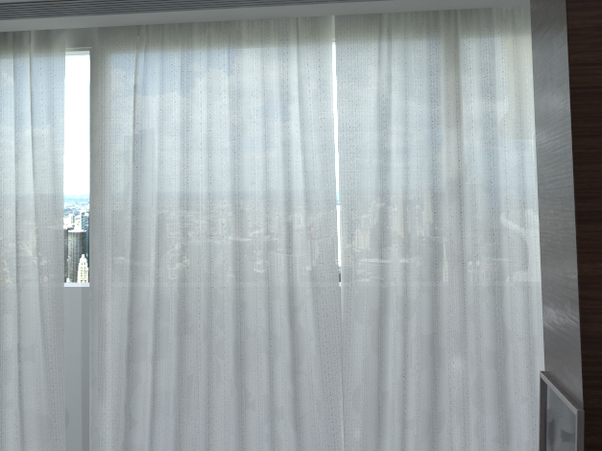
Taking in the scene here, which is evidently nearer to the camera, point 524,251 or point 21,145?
point 524,251

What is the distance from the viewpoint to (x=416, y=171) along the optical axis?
12.4ft

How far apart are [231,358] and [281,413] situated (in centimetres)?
32

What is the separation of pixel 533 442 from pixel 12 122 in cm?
278

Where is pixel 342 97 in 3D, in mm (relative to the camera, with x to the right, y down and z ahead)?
(186, -575, 3786)

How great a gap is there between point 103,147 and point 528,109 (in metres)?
1.93

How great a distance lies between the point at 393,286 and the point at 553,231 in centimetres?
153

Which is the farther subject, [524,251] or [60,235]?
[60,235]

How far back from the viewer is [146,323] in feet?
12.9

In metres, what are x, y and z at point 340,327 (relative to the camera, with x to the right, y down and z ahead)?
(0.17, 0.45, 3.79)

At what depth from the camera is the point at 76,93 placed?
407cm

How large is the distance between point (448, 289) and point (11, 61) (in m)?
2.32

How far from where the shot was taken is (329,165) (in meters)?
3.78

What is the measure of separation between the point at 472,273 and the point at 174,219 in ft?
4.47

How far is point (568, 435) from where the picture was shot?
86.2 inches

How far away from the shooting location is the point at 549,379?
2.42 metres

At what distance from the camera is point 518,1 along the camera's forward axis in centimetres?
356

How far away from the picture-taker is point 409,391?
12.4 ft

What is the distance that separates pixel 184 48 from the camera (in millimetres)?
3822

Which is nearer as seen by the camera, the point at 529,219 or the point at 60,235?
the point at 529,219

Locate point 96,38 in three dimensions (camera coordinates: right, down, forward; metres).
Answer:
(-0.99, -0.91, 4.02)
